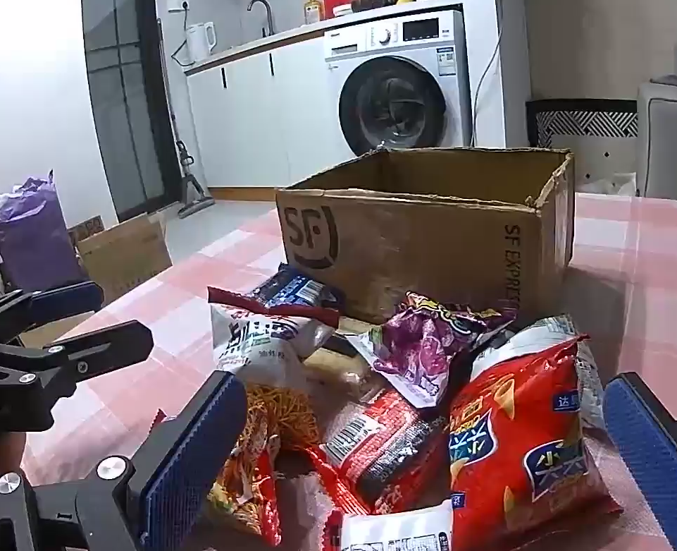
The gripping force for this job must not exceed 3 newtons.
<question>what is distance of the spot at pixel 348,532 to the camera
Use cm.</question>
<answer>17.3</answer>
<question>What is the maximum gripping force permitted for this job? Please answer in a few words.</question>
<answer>3 newtons</answer>
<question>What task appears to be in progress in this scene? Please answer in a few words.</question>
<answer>Packing or unpacking snacks</answer>
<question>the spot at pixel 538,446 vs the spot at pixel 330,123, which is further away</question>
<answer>spot at pixel 330,123</answer>
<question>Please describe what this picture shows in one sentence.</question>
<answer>Several colourful snack packages lie in front of an open cardboard box on a pink and white checked tablecloth, with black gripper parts in the foreground and a washing machine in the background.</answer>
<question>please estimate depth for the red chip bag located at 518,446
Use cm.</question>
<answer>15.7</answer>
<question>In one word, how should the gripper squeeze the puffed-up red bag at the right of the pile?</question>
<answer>Gently</answer>
